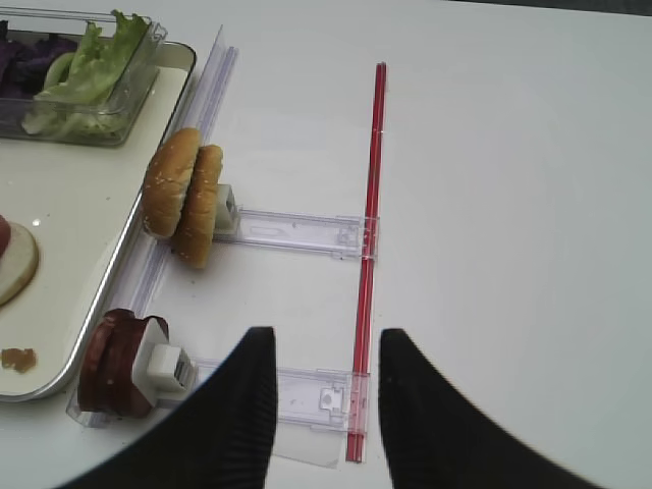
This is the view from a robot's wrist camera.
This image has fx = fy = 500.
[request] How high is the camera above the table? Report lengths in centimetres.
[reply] approximately 33.4 centimeters
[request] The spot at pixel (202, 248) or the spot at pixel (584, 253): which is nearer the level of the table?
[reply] the spot at pixel (584, 253)
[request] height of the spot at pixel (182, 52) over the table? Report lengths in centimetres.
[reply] approximately 1.8 centimeters
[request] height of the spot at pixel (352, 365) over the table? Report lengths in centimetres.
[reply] approximately 0.0 centimeters
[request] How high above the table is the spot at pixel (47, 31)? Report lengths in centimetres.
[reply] approximately 3.5 centimeters
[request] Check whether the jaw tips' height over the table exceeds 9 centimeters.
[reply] yep
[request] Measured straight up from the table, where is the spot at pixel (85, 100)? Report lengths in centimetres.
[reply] approximately 4.1 centimeters
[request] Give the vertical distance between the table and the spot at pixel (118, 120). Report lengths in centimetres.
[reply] approximately 2.5 centimeters
